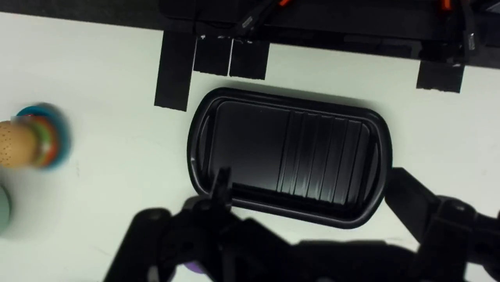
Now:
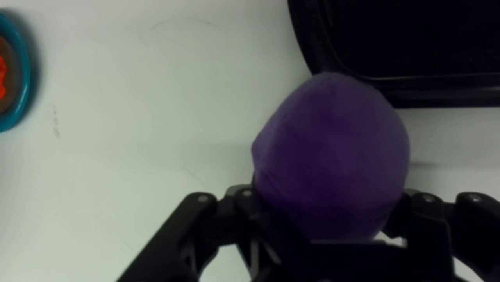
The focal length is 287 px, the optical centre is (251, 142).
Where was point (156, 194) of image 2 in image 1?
[127, 211]
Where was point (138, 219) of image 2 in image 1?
[117, 220]
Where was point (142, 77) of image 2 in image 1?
[125, 158]
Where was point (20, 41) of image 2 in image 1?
[62, 128]
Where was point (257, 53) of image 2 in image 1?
[177, 161]
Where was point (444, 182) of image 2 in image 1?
hidden
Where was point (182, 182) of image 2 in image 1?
[139, 208]
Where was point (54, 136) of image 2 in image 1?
[76, 175]
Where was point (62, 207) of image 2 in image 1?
[78, 209]
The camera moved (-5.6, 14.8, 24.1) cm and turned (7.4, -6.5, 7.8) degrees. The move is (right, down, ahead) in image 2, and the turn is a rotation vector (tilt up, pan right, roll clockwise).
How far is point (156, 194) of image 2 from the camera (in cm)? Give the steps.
Match in image 1: (127, 211)
Lens distortion: small
Without the rotation = (127, 211) rotated by (-7.4, 6.5, -7.8) degrees = (172, 262)
Disparity in y = 262 - 194 = 68 px
Pixels from centre = 262 - 142 = 120 px
Depth = (focal length * move down - pixels from centre * move ahead) / disparity = (287 * 14.8 - 120 * 24.1) / 68 = (4247.6 - 2892) / 68 = 1355.6 / 68 = 19.9 cm
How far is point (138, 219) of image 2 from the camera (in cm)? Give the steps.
Match in image 1: (117, 220)
Lens distortion: small
Without the rotation = (117, 220) rotated by (-7.4, 6.5, -7.8) degrees = (164, 273)
Disparity in y = 273 - 219 = 54 px
Pixels from centre = 273 - 142 = 131 px
Depth = (focal length * move down - pixels from centre * move ahead) / disparity = (287 * 14.8 - 131 * 24.1) / 54 = (4247.6 - 3157.1) / 54 = 1090.5 / 54 = 20.2 cm
